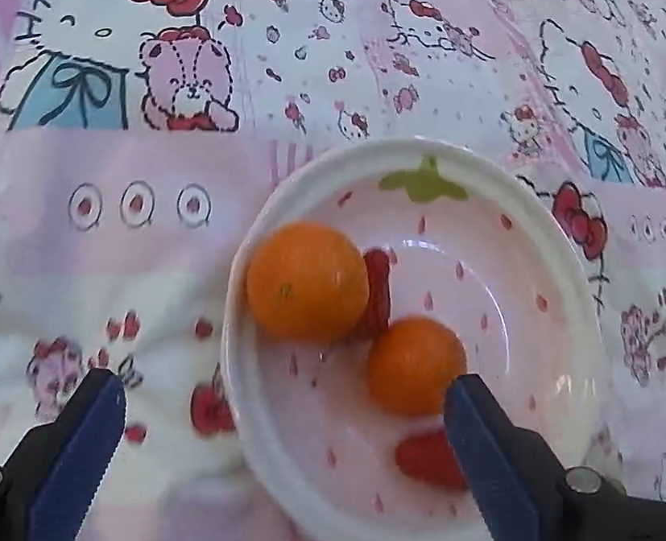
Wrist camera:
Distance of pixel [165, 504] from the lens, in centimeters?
16.1
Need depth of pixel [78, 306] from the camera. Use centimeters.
17.9
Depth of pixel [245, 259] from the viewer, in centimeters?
18.7
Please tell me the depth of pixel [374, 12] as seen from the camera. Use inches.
10.7
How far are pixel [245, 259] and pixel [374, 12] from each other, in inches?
7.3
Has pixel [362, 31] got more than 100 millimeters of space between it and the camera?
yes
